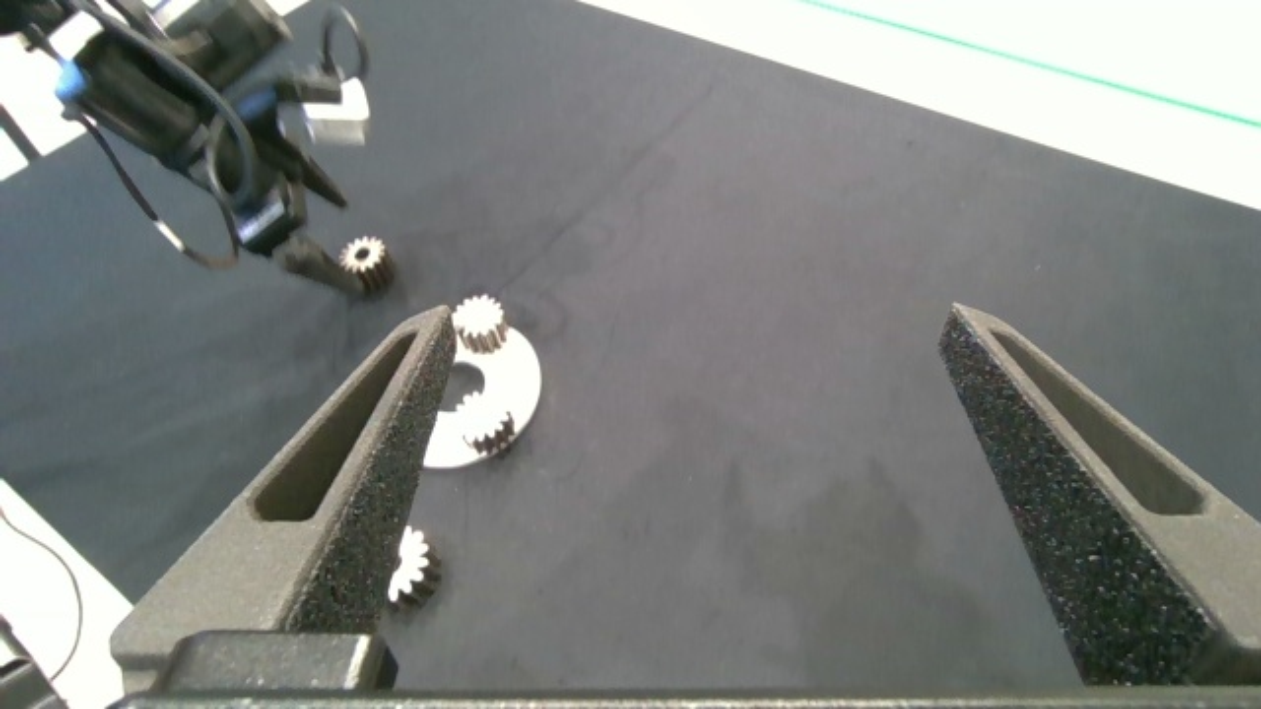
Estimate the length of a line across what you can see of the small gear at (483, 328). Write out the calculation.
Actual span ≈ 4.8 cm
Endpoints: (471, 297), (492, 350)
Apparent span = √((492 − 471)² + (350 − 297)²) = 57 px
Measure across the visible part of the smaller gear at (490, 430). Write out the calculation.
Actual span ≈ 4.7 cm
Endpoints: (457, 408), (509, 443)
Apparent span = √((509 − 457)² + (443 − 408)²) = 63 px
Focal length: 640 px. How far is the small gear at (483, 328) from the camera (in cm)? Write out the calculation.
Depth = focal length × actual span ÷ apparent span = 640 × 4.8 ÷ 57 = 53.9 cm
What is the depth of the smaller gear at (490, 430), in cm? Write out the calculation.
Depth = focal length × actual span ÷ apparent span = 640 × 4.7 ÷ 63 = 47.7 cm
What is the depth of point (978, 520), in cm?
44.8
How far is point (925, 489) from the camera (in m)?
0.463
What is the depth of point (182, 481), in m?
0.499
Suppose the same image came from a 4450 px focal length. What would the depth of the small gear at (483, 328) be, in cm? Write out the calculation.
Depth = focal length × actual span ÷ apparent span = 4450 × 4.8 ÷ 57 = 374.7 cm
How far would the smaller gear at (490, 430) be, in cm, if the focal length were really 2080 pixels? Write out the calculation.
Depth = focal length × actual span ÷ apparent span = 2080 × 4.7 ÷ 63 = 155.2 cm
